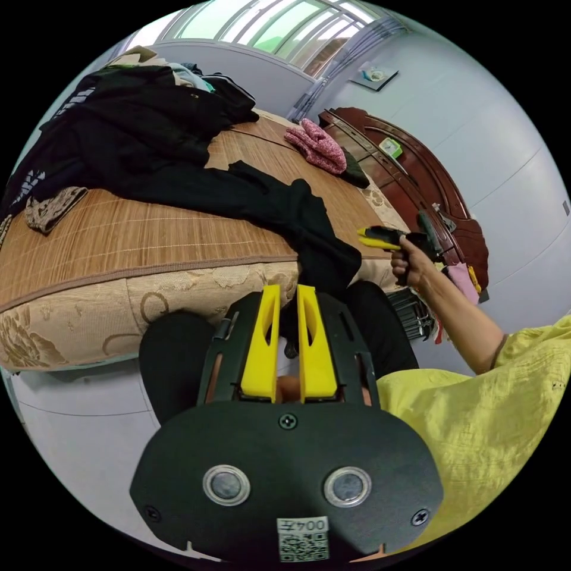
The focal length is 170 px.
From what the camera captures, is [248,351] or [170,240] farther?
[170,240]

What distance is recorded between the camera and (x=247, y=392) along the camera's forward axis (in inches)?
2.37

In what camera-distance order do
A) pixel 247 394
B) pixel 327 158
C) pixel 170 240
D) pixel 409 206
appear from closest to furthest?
pixel 247 394 → pixel 170 240 → pixel 327 158 → pixel 409 206

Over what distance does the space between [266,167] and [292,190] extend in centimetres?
18.6

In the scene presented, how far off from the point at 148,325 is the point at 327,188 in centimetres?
78.4

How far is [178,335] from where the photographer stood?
19.6 cm

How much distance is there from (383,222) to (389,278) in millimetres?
441

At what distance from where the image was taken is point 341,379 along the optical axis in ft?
0.21

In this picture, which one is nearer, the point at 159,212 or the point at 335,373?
the point at 335,373

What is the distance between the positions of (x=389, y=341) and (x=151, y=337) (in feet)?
1.45

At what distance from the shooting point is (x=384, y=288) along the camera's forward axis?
707mm

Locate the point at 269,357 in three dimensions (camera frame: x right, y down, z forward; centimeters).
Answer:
(-0.8, 3.1, 7.2)

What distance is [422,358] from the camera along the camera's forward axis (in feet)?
2.49

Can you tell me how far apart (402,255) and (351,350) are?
1.051ft

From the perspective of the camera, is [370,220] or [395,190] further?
[395,190]

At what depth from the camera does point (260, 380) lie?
0.06 m

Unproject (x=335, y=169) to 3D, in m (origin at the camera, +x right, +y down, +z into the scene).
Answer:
(0.270, -0.679, 0.782)

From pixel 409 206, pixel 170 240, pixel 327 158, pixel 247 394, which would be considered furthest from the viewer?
pixel 409 206

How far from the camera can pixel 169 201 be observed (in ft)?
0.81

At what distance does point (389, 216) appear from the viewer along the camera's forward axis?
898 millimetres

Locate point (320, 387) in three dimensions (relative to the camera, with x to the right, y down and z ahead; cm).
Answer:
(1.4, 4.0, 6.2)

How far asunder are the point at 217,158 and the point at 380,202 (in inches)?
39.77

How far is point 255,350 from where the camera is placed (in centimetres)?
7.5
